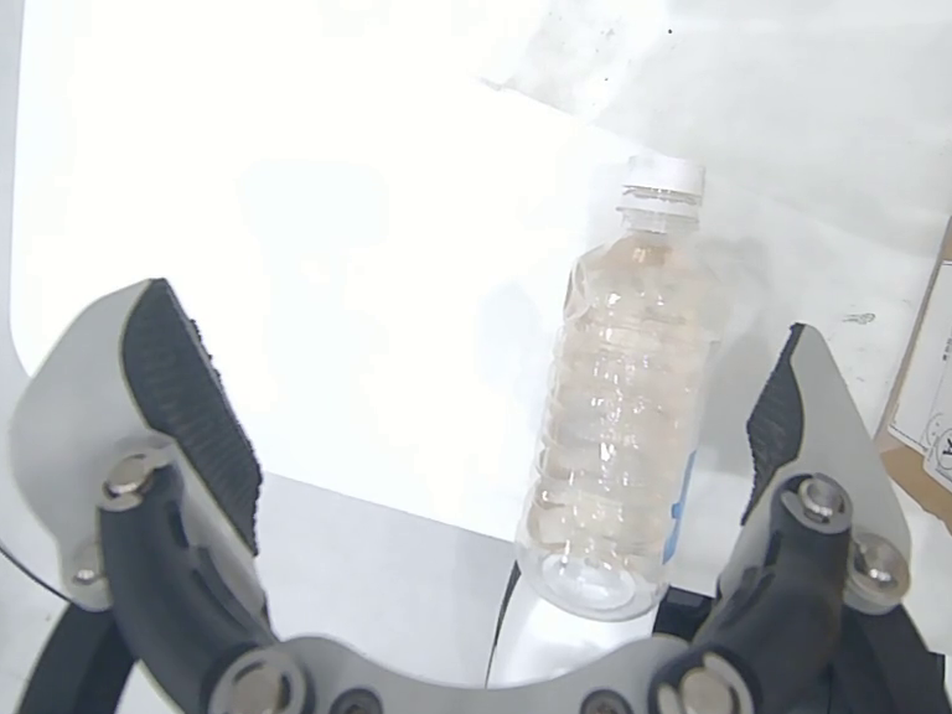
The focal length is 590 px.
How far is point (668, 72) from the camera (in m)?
0.25
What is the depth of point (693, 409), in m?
0.23
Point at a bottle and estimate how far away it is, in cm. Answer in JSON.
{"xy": [629, 409], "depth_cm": 22.0}
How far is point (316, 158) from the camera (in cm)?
28.2
